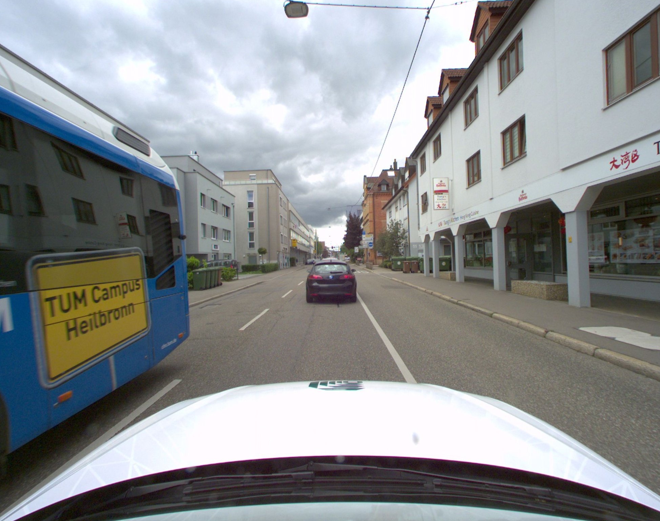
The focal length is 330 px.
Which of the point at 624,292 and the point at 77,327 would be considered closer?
the point at 77,327

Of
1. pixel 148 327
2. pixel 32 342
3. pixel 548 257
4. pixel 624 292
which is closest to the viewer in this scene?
pixel 32 342

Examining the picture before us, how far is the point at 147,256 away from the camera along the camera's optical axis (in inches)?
157

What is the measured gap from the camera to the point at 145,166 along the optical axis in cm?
418

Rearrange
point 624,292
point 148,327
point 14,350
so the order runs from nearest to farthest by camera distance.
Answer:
1. point 14,350
2. point 148,327
3. point 624,292

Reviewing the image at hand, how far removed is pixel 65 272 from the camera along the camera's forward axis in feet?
9.02

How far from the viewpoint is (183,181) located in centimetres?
526

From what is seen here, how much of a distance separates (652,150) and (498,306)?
457 cm

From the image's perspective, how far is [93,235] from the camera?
3598mm

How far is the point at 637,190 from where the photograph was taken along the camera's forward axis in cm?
905

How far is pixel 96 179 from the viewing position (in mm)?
4572

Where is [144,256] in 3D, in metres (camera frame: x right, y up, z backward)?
(-2.22, 0.04, -3.95)

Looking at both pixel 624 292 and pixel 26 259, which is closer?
pixel 26 259

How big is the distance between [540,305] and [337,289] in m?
5.69

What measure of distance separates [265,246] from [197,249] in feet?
131

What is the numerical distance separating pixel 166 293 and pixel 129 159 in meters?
1.71

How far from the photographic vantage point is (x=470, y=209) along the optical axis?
15.2 m

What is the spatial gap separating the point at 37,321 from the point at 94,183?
2.82m

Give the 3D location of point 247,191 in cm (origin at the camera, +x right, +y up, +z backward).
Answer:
(-1129, 936, -4515)

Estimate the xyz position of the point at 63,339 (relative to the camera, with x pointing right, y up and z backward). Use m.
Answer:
(-2.18, -0.64, -2.72)

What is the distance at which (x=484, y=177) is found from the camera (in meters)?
13.6

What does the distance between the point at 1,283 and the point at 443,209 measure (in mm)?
17344
